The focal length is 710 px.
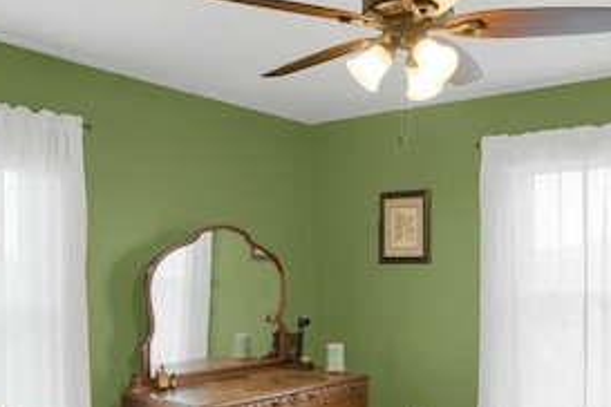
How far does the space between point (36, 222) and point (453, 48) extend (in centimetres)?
210

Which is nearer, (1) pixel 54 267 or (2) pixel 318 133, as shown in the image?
(1) pixel 54 267

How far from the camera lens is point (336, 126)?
16.0 ft

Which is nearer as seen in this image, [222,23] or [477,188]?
[222,23]

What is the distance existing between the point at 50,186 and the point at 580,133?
8.81ft

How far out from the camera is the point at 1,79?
11.1 ft

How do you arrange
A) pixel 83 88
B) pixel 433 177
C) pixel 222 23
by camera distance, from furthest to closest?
pixel 433 177 → pixel 83 88 → pixel 222 23

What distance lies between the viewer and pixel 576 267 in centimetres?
371

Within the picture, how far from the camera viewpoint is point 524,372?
150 inches

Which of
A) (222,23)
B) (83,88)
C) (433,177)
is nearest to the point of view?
(222,23)

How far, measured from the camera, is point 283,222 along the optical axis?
4.74 meters

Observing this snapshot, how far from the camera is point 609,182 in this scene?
363 cm

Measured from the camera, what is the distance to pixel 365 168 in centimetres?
471

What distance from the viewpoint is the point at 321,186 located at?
495 centimetres

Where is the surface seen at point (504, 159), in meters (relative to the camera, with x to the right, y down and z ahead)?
(1.15, -0.24, 4.01)

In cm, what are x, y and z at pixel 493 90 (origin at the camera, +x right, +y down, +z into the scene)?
(109, -64, 409)

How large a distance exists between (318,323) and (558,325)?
66.6 inches

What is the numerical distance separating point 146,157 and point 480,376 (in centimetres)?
224

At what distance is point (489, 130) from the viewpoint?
4171mm

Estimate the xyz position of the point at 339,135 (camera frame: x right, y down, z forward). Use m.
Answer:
(0.24, -0.44, 4.87)

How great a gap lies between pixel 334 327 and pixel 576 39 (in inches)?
96.5

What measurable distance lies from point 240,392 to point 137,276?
33.1 inches
